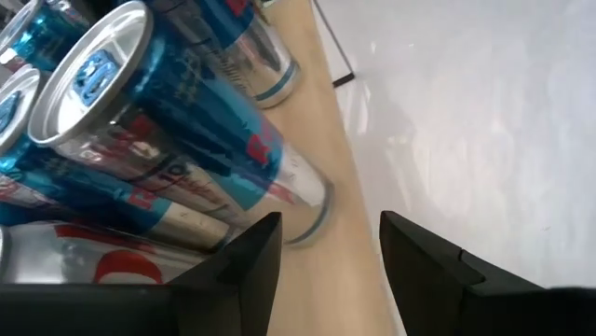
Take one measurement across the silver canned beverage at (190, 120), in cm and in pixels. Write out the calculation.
Physical size ≈ 13.9 cm
Endpoints: (64, 61), (332, 186)
Size in pixels = √((332 - 64)² + (186 - 61)²) = 296 px
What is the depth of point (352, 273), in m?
0.163
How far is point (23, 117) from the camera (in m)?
0.104
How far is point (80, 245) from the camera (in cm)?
10.8
